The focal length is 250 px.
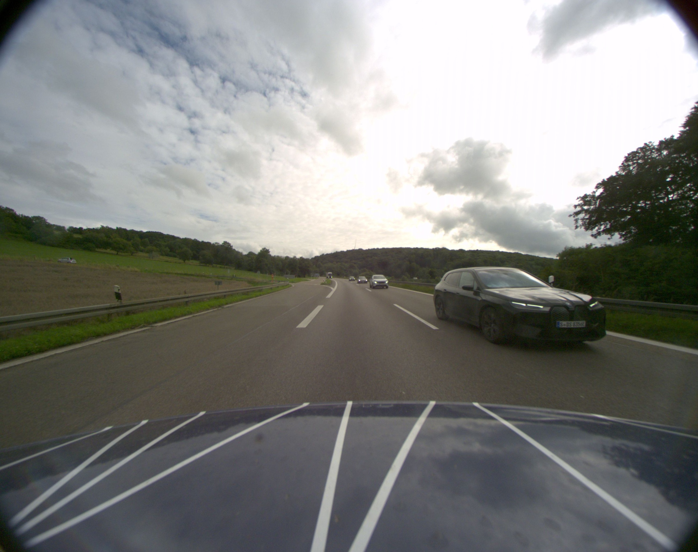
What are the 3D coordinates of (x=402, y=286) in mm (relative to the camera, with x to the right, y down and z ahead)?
(6288, 945, 29378)

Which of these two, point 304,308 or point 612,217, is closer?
point 304,308

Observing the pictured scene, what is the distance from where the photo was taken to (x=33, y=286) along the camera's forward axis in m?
24.4

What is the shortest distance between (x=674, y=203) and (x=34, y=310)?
74562mm

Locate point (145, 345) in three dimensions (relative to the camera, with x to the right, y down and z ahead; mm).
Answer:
(-5248, 1705, 6279)

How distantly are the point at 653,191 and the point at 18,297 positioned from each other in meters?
78.4

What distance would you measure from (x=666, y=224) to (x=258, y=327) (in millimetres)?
63665

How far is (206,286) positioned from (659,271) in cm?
6380

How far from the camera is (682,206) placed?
124ft

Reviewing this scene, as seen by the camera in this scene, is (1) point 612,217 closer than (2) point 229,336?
No

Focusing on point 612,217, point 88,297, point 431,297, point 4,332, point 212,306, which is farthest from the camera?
point 612,217

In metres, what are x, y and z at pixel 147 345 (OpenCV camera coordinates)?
(-5.21, 1.71, 6.32)

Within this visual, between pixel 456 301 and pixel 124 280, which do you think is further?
pixel 124 280

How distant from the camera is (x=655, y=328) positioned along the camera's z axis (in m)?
5.50

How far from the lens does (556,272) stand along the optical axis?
154ft

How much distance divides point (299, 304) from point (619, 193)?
64.0 m

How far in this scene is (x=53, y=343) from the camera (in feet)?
19.4

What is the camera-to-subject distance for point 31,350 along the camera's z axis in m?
5.37

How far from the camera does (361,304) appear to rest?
14.3m

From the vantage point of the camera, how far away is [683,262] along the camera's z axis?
30.1 metres

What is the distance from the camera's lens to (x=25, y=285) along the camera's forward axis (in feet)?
79.2

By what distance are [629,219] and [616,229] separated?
2.98 m

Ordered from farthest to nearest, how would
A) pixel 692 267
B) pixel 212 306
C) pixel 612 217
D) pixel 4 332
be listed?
pixel 612 217 → pixel 692 267 → pixel 212 306 → pixel 4 332
